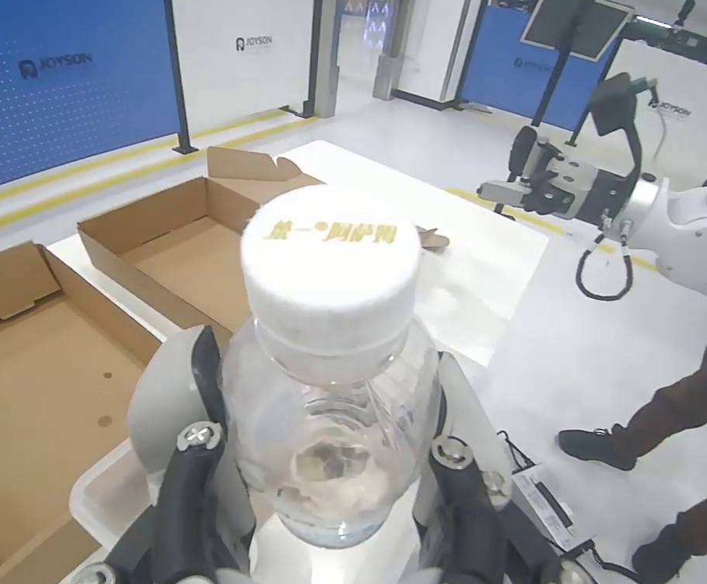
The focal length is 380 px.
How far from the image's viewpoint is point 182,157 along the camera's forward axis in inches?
105.70

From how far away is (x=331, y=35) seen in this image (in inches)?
132.84

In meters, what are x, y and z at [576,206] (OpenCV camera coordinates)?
(0.246, -0.094, 0.441)

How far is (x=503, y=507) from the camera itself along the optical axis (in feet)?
0.26

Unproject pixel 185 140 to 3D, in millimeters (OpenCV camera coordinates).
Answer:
(-1224, -1104, 2809)

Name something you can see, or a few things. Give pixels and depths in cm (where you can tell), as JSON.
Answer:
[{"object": "plastic bin", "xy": [88, 486], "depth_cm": 20.0}, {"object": "clear bottle", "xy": [330, 273]}]

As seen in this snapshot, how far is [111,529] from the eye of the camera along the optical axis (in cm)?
19.7

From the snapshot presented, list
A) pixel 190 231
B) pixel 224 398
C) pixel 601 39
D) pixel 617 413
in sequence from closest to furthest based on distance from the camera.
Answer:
pixel 224 398
pixel 190 231
pixel 617 413
pixel 601 39

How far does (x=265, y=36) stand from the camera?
3.02 m

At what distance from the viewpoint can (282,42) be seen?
3.19 m

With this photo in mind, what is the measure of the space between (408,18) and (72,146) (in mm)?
3285

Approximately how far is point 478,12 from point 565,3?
2142 mm

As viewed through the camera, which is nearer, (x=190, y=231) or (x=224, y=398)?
(x=224, y=398)

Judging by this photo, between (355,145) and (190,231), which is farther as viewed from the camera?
(355,145)

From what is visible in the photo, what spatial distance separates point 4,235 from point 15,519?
2110 mm

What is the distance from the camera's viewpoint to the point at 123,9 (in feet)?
6.93

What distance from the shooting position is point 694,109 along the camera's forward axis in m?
3.29

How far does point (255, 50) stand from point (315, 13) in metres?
0.69
